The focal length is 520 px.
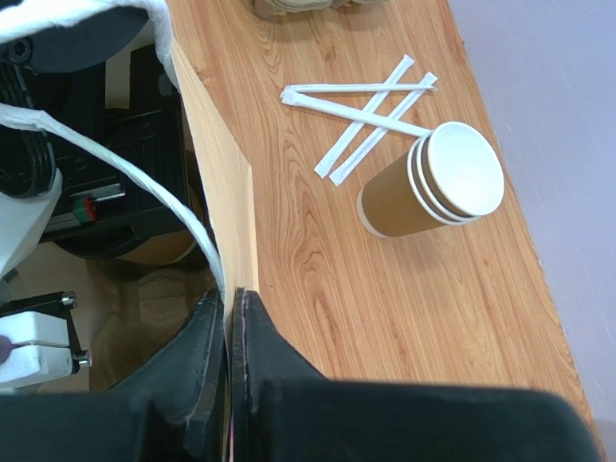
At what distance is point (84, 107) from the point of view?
170mm

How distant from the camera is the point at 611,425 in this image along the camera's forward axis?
64.5 cm

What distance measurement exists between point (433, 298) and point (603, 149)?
25.4 cm

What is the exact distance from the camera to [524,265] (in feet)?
2.220

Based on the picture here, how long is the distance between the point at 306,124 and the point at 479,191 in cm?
18.4

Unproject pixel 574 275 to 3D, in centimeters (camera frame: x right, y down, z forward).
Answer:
(31.0, 5.3, 66.1)

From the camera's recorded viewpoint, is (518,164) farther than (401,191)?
Yes

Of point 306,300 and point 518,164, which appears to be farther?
point 518,164

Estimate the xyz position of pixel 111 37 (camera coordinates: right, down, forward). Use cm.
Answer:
(-4.0, -4.0, 10.1)

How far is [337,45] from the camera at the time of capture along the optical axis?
610mm

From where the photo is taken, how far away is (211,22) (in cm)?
51.9

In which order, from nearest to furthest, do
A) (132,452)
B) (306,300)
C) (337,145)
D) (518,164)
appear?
1. (132,452)
2. (306,300)
3. (337,145)
4. (518,164)

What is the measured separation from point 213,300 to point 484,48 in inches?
27.28

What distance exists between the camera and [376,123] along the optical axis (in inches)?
23.57

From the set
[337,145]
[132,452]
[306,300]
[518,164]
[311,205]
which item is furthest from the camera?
[518,164]

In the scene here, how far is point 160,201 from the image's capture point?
16.1 cm

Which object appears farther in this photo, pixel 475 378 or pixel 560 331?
pixel 560 331

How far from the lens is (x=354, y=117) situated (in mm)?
582

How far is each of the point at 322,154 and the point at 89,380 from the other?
1.062ft

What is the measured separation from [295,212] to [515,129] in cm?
35.2

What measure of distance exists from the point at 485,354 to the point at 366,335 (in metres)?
0.163

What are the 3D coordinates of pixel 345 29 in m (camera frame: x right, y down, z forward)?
(0.041, -0.237, 0.625)

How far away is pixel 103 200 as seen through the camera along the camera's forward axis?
0.168 m
